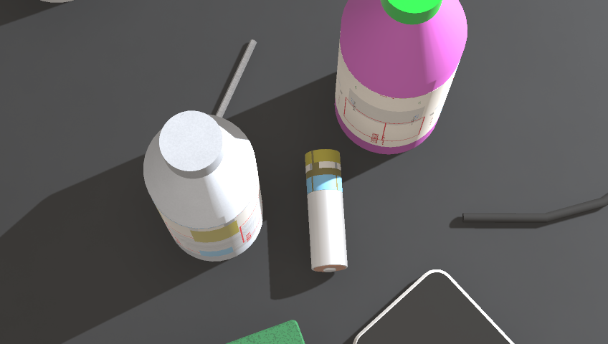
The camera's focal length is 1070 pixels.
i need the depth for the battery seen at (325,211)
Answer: 62.2 centimeters
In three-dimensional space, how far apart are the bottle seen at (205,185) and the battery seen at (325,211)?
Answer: 11.9 centimeters
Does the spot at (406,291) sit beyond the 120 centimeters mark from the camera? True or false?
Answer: false
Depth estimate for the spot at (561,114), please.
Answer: 66.1 centimeters
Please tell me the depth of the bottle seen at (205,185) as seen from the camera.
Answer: 52.1 centimeters
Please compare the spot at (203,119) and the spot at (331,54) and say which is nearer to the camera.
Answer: the spot at (203,119)
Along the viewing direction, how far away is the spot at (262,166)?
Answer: 65.1 centimeters
